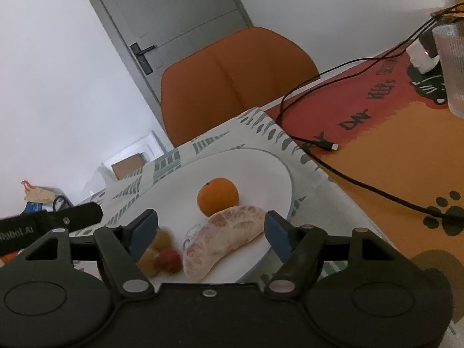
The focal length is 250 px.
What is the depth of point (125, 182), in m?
0.497
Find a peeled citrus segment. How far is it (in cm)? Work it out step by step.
Location: (224, 238)
Endpoints: (182, 267), (259, 207)
Size in pixels = sqrt((259 - 182)^2 + (267 - 207)^2) = 98 px
Physical size: about 8.5 cm
Depth = focal length * physical size / size in pixels = 250 * 8.5 / 98 = 21.7 cm
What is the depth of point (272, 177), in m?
0.226
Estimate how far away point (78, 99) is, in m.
1.569
